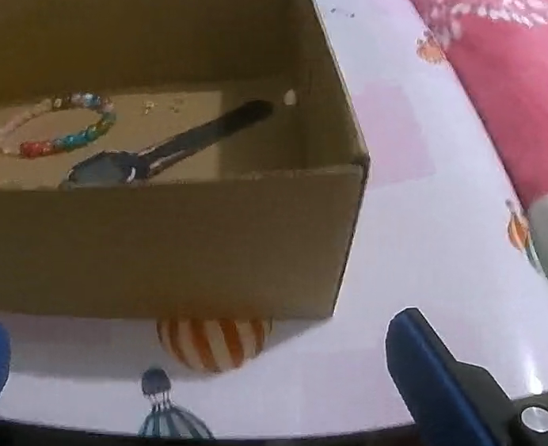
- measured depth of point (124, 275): 0.211 m
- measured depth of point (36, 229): 0.181 m
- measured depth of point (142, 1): 0.319 m
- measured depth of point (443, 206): 0.281 m
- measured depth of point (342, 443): 0.221 m
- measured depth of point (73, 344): 0.240 m
